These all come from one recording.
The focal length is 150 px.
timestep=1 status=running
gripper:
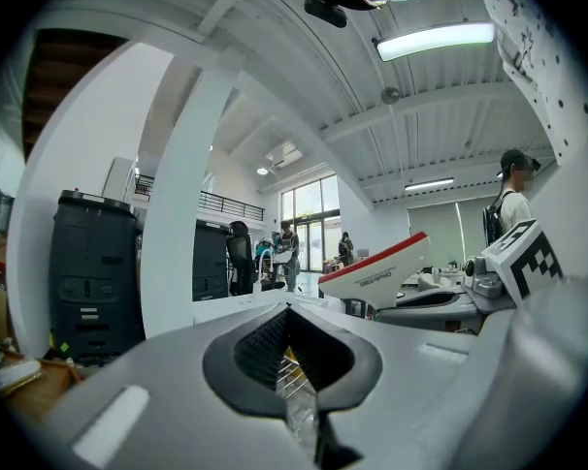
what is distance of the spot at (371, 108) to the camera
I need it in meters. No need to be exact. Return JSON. {"result_m": 1.4}
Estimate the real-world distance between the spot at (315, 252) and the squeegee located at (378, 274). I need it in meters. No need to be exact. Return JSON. {"result_m": 6.0}
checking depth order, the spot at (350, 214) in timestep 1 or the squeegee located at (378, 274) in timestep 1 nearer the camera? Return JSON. {"result": "squeegee located at (378, 274) in timestep 1"}
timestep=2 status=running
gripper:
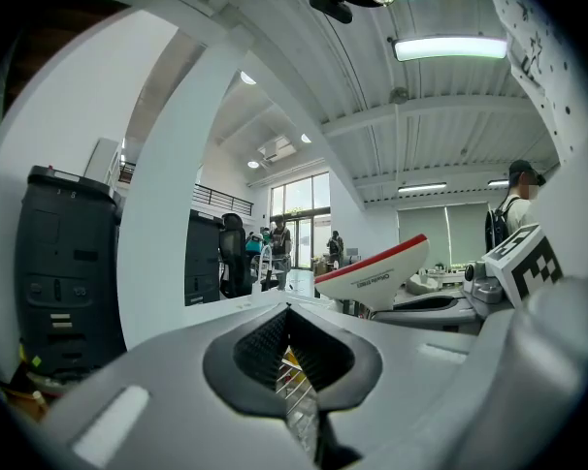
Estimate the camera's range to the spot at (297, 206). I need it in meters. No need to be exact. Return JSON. {"result_m": 6.5}
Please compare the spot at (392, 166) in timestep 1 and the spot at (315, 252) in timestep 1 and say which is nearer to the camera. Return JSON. {"result": "spot at (392, 166) in timestep 1"}
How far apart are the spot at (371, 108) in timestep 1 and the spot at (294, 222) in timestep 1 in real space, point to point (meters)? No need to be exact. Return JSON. {"result_m": 5.7}
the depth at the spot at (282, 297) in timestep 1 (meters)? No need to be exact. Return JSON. {"result_m": 1.0}
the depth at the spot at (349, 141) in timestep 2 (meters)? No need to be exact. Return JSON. {"result_m": 2.1}
